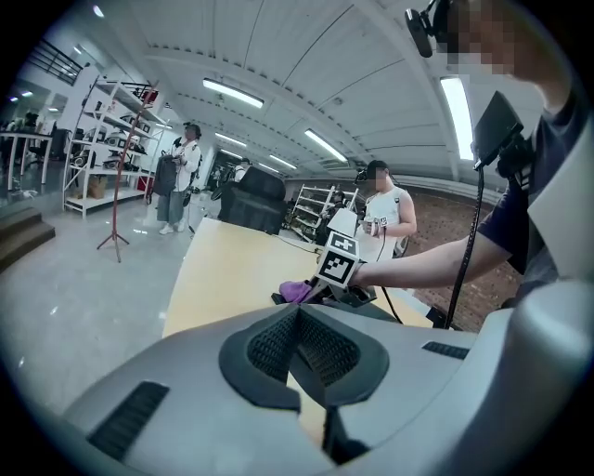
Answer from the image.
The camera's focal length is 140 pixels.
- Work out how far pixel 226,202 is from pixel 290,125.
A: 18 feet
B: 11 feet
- B
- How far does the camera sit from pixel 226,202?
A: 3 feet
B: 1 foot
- A
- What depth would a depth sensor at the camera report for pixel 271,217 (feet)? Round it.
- 3 feet.
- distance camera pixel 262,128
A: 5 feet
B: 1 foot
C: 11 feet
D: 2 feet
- C
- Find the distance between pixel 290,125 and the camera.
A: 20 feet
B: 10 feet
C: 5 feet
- B
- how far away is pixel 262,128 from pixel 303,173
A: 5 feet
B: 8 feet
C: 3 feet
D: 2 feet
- B
